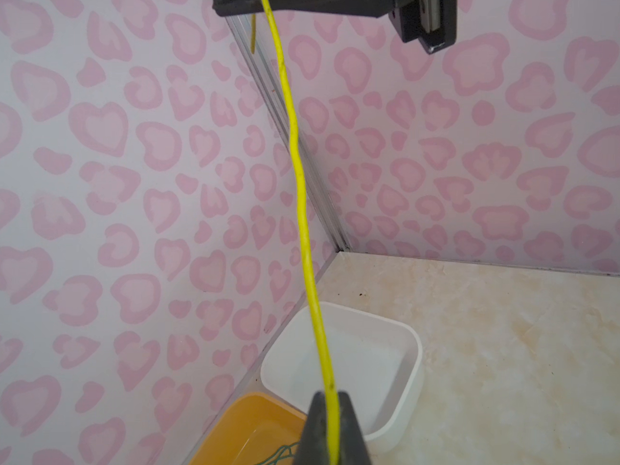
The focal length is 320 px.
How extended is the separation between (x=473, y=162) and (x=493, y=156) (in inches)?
1.27

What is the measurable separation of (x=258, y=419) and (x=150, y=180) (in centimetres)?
38.9

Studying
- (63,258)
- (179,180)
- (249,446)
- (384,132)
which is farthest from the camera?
(384,132)

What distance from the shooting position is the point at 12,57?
411 millimetres

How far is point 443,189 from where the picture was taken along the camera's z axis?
0.595m

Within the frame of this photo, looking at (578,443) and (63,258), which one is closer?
(578,443)

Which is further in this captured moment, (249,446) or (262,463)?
(249,446)

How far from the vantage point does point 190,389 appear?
1.876ft

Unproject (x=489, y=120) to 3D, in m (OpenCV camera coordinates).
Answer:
(0.279, -0.162, 0.481)

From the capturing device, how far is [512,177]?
1.671ft

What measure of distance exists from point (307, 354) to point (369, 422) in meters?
0.164

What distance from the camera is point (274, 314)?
700mm

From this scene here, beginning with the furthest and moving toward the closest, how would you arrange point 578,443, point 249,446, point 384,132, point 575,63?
point 384,132
point 249,446
point 575,63
point 578,443

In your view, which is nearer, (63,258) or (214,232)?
(63,258)

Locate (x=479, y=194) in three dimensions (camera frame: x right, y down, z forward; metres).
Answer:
(0.304, -0.064, 0.559)

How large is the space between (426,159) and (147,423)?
620 mm

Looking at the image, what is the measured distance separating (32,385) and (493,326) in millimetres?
627

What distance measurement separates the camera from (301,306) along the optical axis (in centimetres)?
72.2

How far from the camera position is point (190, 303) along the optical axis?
57.0 cm

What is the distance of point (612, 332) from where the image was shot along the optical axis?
0.393m

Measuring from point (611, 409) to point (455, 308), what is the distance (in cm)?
21.7

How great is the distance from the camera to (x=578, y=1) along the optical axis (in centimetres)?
35.2

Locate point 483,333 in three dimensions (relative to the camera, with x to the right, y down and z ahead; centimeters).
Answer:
(26.2, 14.2, 47.1)
